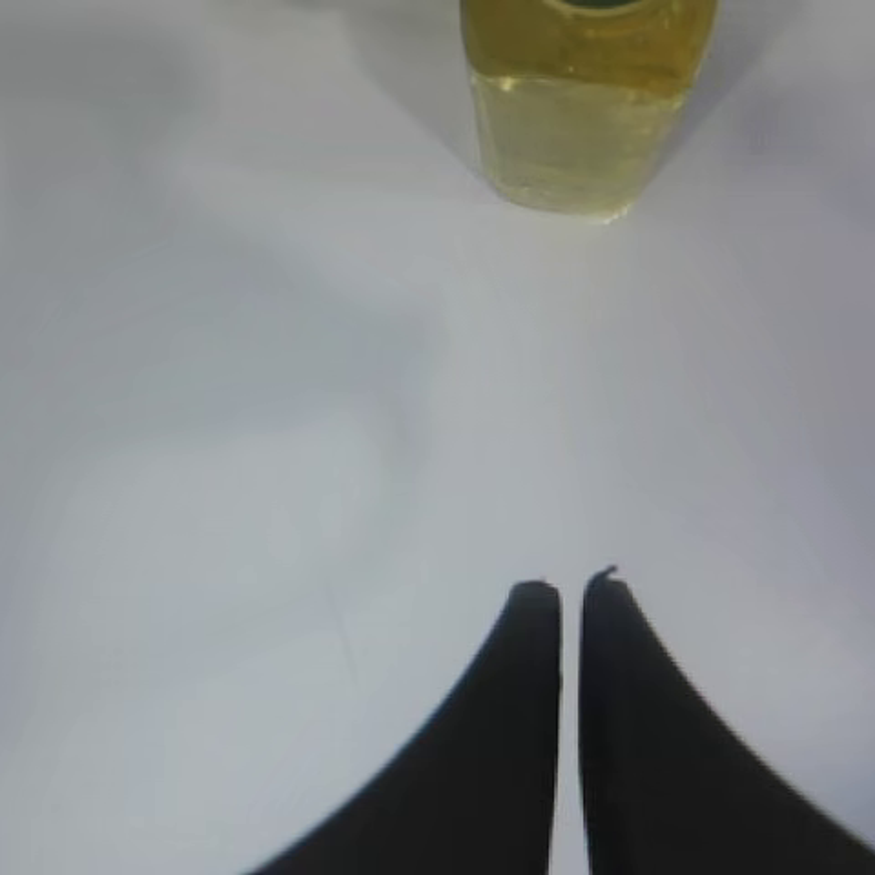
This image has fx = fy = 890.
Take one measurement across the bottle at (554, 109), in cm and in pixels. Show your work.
Physical span ≈ 5.5 cm
Endpoints: (476, 109), (679, 109)
Span in the image = 679 − 476 = 203 px
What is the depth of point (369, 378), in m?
0.329
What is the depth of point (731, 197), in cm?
33.4
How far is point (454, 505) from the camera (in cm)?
33.0
